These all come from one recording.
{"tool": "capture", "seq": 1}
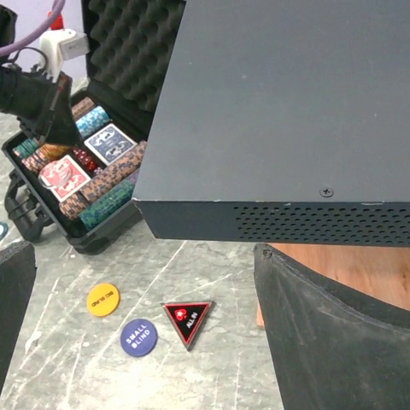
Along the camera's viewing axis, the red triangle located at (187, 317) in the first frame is 47.1 cm out.
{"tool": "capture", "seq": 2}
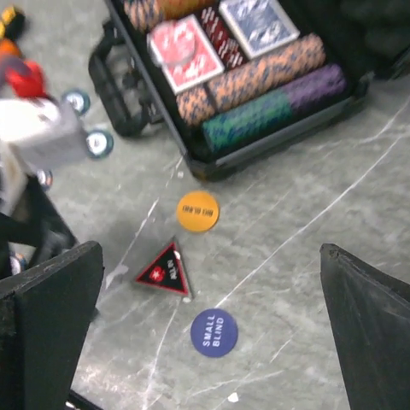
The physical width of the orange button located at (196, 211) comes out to 4.9 cm.
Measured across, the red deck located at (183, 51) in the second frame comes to 6.9 cm.
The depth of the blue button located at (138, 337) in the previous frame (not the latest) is 47.5 cm.
